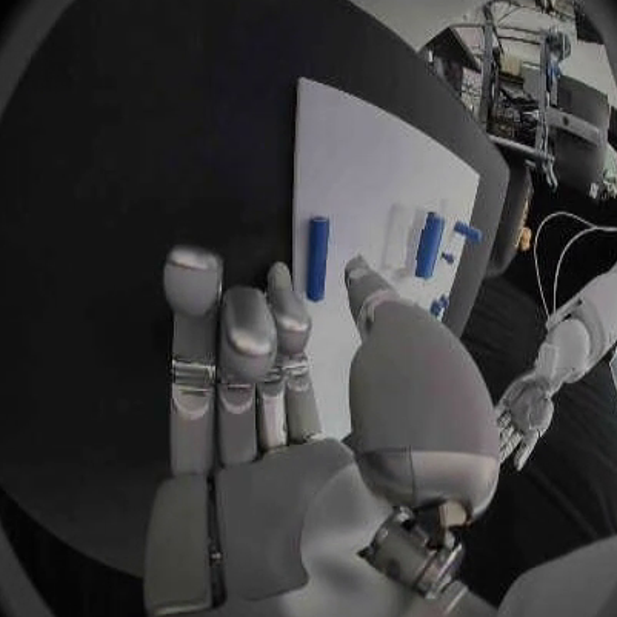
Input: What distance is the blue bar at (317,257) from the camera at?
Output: Approximately 14.5 cm.
